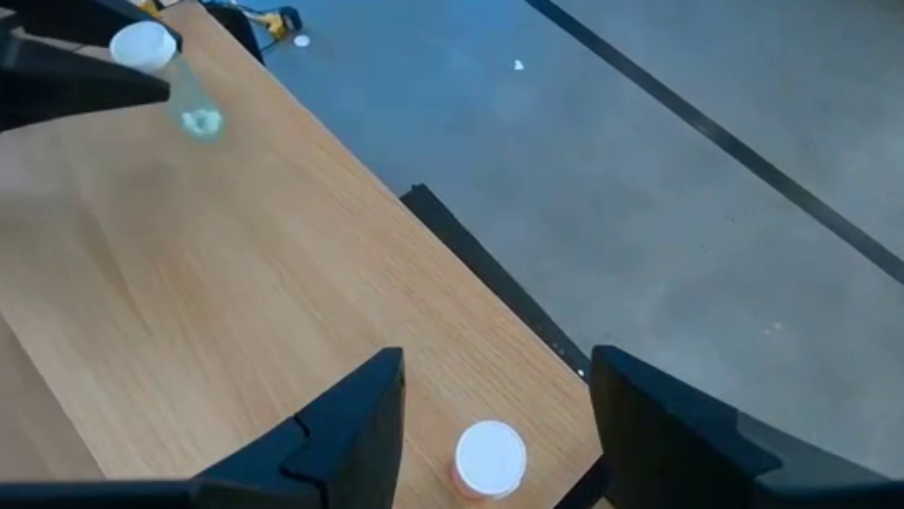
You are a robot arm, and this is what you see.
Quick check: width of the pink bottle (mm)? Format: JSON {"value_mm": 27}
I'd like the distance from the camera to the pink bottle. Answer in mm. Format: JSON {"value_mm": 197}
